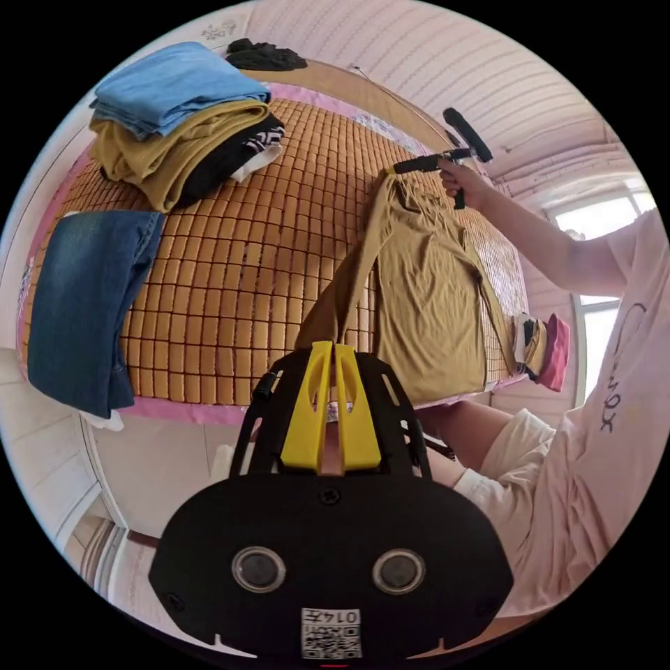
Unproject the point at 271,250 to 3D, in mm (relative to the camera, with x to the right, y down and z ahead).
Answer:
(-126, -173, 335)

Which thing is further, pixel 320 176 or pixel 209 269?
pixel 320 176

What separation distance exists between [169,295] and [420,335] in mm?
551

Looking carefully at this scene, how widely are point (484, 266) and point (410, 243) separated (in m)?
0.533

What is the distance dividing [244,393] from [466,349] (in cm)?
66.0

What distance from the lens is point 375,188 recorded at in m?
0.456

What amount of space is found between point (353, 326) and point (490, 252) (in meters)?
0.996

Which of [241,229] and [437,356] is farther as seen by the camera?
[437,356]

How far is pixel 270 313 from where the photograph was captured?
33.3 centimetres

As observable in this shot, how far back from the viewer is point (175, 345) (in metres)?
0.259

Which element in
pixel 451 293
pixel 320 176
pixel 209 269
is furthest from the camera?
pixel 451 293

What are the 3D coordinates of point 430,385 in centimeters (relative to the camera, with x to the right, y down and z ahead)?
(24.7, 11.7, 49.0)

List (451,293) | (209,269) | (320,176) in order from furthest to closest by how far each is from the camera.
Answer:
(451,293) → (320,176) → (209,269)

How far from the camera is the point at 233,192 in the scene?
12.03 inches

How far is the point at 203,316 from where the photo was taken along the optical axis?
283mm

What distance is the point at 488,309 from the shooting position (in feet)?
2.293

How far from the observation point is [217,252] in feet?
0.961

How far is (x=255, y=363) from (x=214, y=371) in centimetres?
7.1

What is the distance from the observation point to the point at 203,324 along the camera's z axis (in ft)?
0.926

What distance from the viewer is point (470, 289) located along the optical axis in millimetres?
639

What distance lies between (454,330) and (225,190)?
0.714 meters

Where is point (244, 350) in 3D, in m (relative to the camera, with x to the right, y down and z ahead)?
(-0.158, 0.013, 0.309)

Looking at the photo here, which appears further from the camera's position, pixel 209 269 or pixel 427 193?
pixel 427 193
